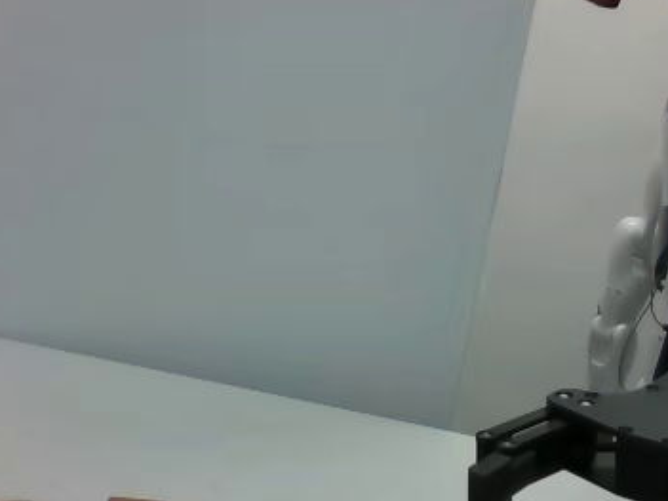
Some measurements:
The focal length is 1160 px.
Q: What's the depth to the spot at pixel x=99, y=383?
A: ~0.808 m
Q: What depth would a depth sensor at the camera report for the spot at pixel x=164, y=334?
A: ~0.888 m
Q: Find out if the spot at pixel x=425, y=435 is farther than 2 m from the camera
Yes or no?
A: no
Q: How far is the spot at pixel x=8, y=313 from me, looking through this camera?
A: ~0.893 m
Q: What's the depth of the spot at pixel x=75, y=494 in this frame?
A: ~0.574 m
